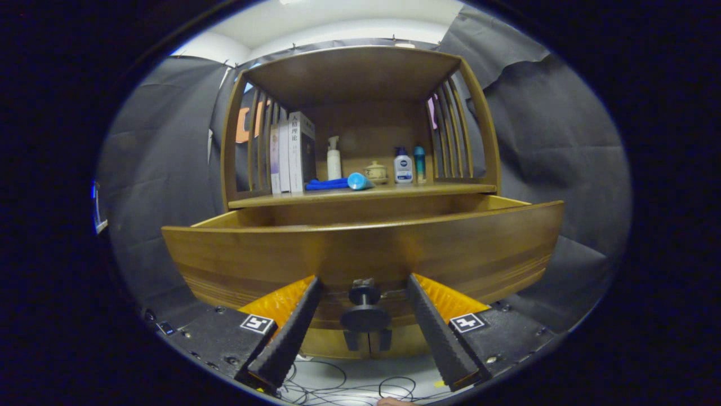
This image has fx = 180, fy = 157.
the small jar @ <375, 171> vs the point at <520, 213> closest	point at <520, 213>
the blue tube @ <338, 183> vs the white spray bottle @ <334, 159> closest	blue tube
the countertop @ <366, 195> vs the drawer @ <360, 254> closest	drawer
the cabinet @ <360, 113> vs the point at <359, 291> closest	point at <359, 291>
the point at <414, 145> vs the point at <436, 92> closest	point at <436, 92>
